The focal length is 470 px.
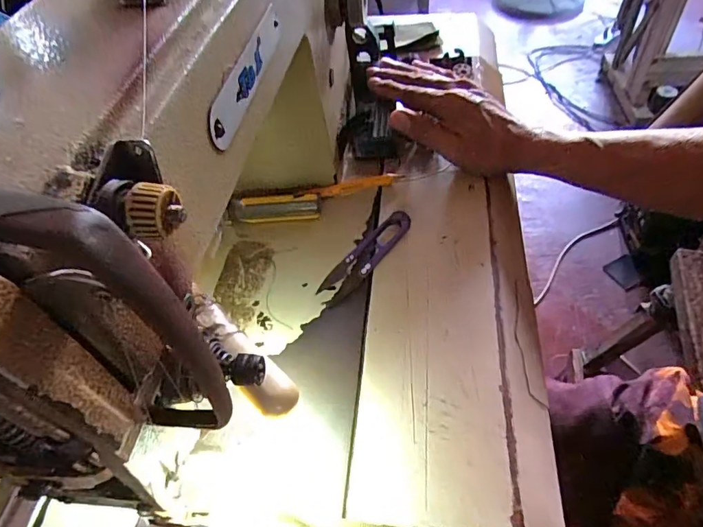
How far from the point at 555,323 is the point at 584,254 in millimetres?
266

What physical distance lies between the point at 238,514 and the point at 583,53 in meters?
2.487

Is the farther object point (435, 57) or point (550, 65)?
point (550, 65)

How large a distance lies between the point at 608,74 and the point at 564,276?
1.134m

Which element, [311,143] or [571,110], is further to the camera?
[571,110]

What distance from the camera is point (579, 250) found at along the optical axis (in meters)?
1.352

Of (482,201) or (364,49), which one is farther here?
(364,49)

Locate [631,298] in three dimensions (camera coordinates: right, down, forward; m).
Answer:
(0.760, 0.094, 1.263)

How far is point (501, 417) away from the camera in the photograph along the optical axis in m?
0.286

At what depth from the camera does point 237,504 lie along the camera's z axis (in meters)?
0.258

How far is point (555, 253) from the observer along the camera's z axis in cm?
136.2

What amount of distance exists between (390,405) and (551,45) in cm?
242.7

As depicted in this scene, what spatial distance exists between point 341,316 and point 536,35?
95.02 inches

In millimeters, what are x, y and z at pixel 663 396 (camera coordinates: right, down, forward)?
(297, 126, 442)

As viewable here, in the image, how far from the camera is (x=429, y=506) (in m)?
0.261

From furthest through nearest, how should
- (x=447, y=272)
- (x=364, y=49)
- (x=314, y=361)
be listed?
(x=364, y=49) → (x=447, y=272) → (x=314, y=361)

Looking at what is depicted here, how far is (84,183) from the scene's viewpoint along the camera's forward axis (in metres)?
0.120

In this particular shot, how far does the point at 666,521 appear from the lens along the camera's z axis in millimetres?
393

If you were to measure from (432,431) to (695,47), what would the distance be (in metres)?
2.055

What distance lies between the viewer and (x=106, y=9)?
18.8 centimetres

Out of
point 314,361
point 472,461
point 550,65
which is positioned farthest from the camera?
point 550,65

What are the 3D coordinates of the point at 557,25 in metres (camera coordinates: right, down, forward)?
(1.038, -1.205, 2.355)

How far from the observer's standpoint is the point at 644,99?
1730mm
